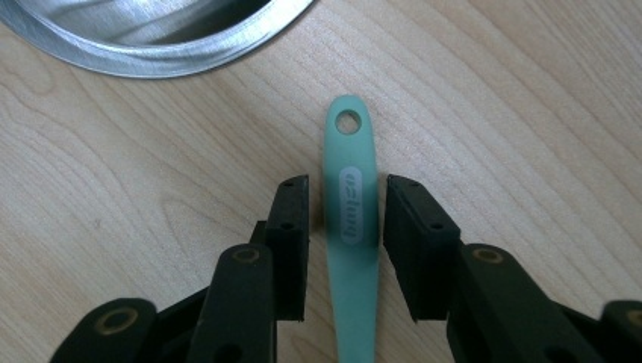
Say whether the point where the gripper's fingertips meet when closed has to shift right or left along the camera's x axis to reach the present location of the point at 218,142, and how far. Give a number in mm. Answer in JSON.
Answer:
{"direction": "left", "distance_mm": 43}

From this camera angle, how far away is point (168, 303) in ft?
0.388

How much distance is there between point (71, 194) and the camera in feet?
0.378

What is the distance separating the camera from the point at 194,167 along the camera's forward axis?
0.370ft

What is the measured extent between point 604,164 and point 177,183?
0.472 feet

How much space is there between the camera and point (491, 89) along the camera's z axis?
10.7 cm

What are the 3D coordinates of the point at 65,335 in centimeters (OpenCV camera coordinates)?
(-9.4, 5.7, 12.1)

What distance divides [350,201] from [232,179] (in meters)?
0.045

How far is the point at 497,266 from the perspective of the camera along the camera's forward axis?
0.063 meters

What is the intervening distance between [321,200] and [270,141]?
0.027 m

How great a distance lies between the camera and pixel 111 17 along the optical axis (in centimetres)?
10.6

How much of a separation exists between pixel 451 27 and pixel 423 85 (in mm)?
20

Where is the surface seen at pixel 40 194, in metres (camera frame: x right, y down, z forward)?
(-0.099, 0.005, 0.115)

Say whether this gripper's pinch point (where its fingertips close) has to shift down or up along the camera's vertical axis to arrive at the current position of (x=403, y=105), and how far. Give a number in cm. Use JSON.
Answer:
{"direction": "up", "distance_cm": 3.2}

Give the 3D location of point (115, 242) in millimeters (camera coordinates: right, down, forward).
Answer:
(-73, 22, 116)

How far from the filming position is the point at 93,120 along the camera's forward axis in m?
0.112

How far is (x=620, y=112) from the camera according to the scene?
0.349ft

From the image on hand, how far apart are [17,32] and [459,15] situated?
14.4 cm

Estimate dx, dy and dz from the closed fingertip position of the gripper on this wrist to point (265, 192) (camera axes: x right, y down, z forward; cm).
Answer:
(-2.8, -0.3, 0.1)

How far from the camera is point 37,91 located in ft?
0.367

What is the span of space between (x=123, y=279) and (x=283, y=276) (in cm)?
8.0

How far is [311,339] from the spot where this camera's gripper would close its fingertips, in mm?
52
